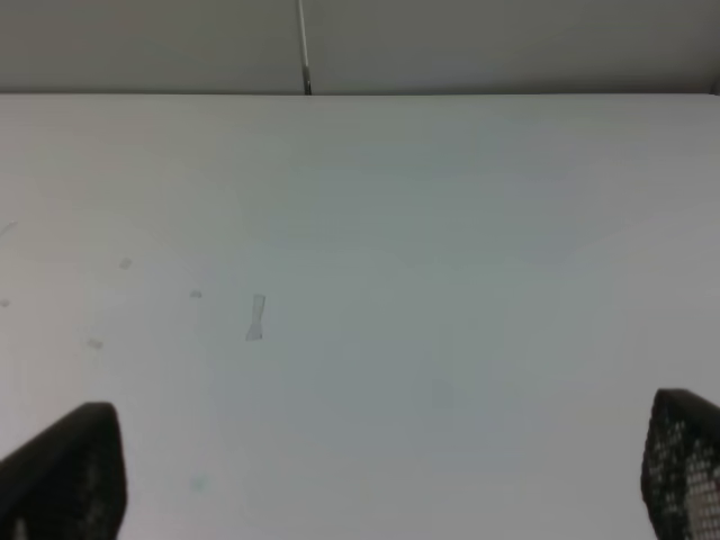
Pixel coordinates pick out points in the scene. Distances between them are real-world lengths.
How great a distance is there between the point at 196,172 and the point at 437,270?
0.232m

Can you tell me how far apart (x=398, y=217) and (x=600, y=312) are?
6.56 inches

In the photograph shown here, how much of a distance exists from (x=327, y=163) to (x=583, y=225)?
0.217 metres

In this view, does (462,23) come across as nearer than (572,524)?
No

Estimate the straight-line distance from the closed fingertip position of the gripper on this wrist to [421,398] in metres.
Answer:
0.305

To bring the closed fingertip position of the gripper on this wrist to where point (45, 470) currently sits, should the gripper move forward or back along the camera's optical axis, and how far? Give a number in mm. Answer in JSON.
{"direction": "back", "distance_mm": 27}

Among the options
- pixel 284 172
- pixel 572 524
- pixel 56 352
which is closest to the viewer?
pixel 572 524

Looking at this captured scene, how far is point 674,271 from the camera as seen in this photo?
1.606ft

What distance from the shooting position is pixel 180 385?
0.432 meters

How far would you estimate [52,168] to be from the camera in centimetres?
59.7

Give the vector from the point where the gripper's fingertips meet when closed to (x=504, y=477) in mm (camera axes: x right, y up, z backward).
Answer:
(78, -83, -263)

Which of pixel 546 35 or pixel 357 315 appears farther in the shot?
pixel 546 35

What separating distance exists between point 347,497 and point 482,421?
0.306 ft

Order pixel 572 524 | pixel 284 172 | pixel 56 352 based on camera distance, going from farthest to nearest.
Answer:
pixel 284 172 > pixel 56 352 > pixel 572 524

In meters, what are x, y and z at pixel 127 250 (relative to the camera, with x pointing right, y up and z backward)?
(-0.174, 0.019, -0.518)

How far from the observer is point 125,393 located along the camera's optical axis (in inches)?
16.90

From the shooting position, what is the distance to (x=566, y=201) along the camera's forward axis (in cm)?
54.5

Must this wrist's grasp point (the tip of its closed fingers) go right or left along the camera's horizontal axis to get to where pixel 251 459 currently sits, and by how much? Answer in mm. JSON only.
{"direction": "left", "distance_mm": 66}

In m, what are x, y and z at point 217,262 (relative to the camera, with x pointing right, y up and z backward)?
(-0.104, 0.010, -0.507)

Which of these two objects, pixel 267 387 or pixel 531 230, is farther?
pixel 531 230

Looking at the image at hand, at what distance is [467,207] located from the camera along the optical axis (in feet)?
1.783

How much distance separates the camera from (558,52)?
66.4cm

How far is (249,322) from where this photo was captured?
46.5 cm

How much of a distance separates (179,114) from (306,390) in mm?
349

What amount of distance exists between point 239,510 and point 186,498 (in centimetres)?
3.1

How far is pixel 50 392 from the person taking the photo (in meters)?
0.433

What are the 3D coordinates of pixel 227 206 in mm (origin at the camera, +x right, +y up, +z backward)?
(-105, 56, -552)
